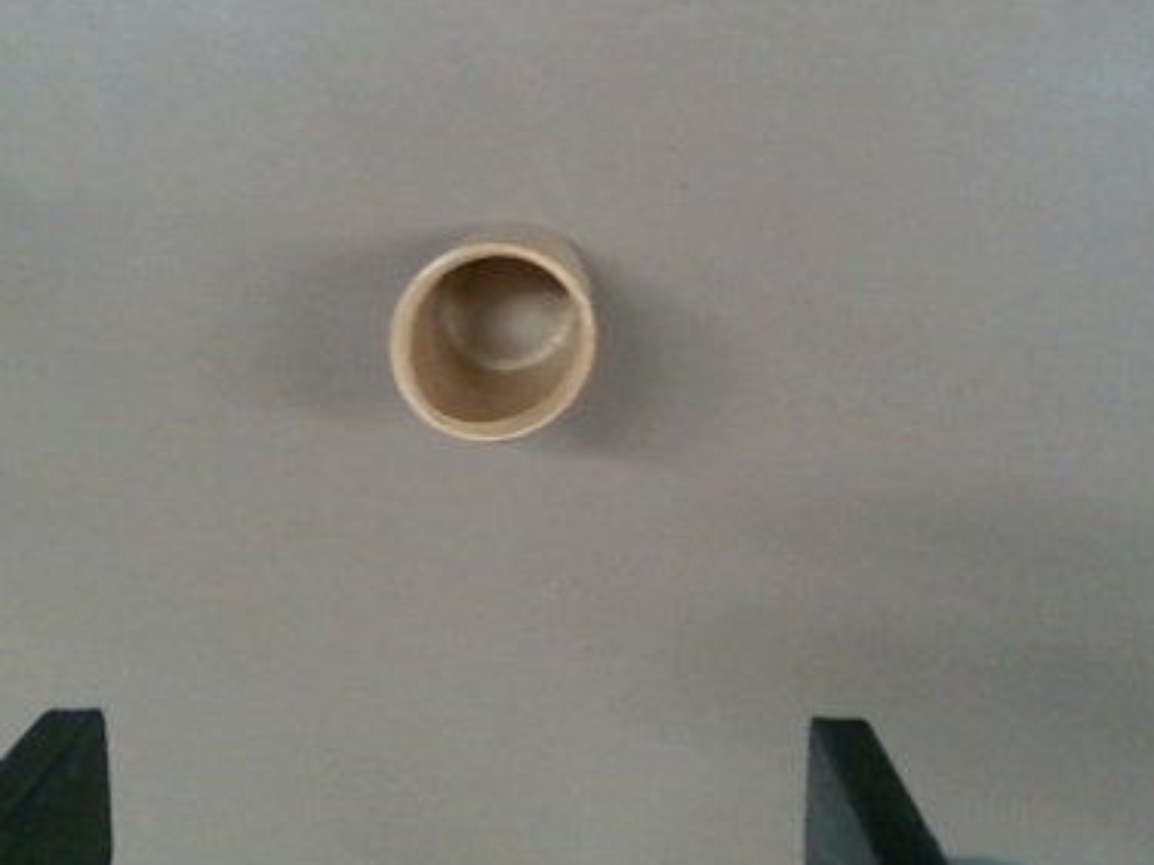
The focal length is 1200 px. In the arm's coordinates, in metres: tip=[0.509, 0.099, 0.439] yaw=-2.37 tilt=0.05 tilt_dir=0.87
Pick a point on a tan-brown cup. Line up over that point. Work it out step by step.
Tan-brown cup: pixel (496, 340)
Going straight down, the gripper lands at: (563, 324)
Gap right in the picture ≈ -0.034 m
Gap up in the picture ≈ -0.008 m
Picture right, in the arm's axes = (cos(yaw), sin(yaw)) = (cos(-2.37), sin(-2.37)) = (-0.717, -0.697)
Picture up, in the arm's axes = (-sin(yaw), cos(yaw)) = (0.697, -0.717)
Move = gap right × picture right + gap up × picture up = -0.034 × (-0.717, -0.697) + (-0.008) × (0.697, -0.717) = (0.019, 0.029) m
Target = tip + move = (0.509, 0.099) + (0.019, 0.029) = (0.528, 0.128) m
Length of the move = √(0.019² + 0.029²) = 0.035 m
Lined up to begin with (within 0.02 m)? 0.035 ≥ 0.02, so no
